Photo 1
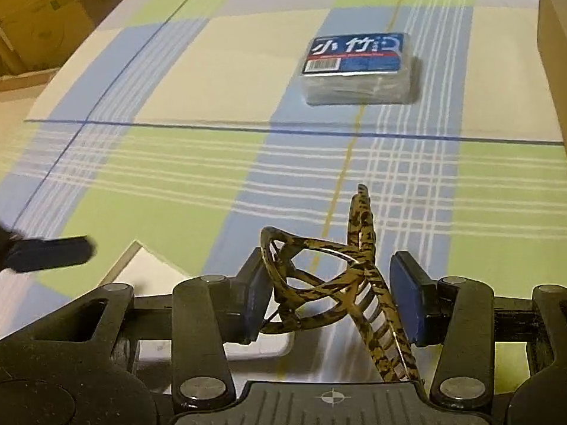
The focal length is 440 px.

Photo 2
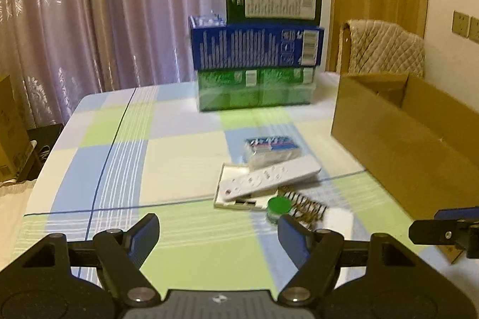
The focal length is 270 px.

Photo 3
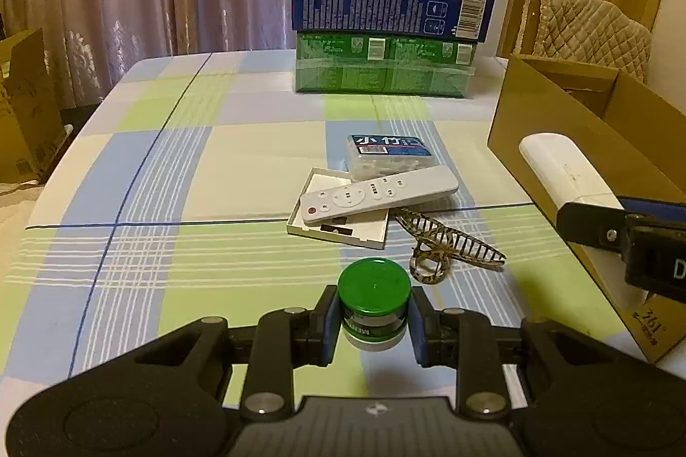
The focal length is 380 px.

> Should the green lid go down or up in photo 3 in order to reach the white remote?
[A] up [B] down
A
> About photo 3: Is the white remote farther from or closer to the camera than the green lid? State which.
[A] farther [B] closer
A
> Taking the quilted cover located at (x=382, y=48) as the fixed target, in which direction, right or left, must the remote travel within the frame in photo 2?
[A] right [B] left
A
